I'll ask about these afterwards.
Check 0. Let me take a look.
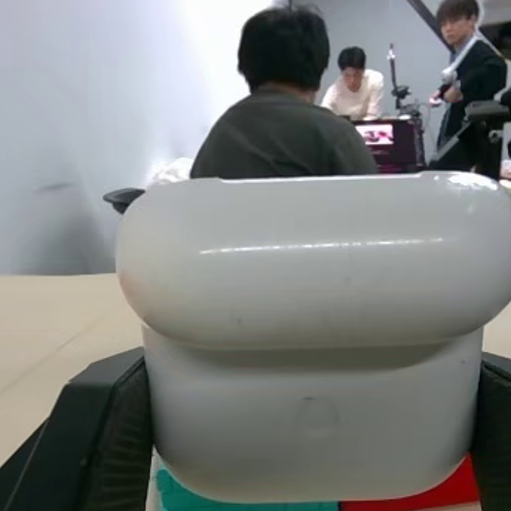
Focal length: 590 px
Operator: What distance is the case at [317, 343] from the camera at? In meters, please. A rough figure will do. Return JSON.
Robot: {"estimate_m": 0.08}
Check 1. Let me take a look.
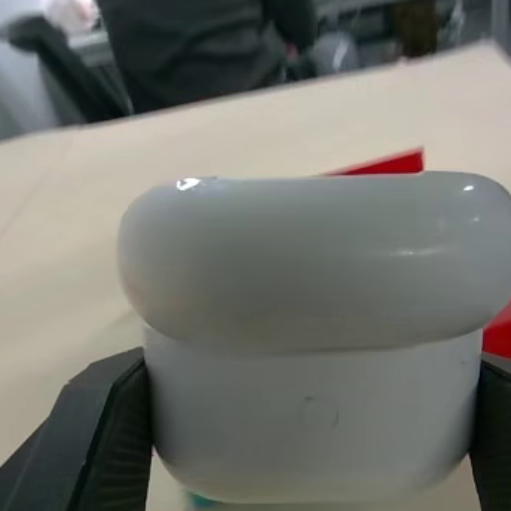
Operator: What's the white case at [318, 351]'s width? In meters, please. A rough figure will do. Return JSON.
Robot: {"estimate_m": 0.05}
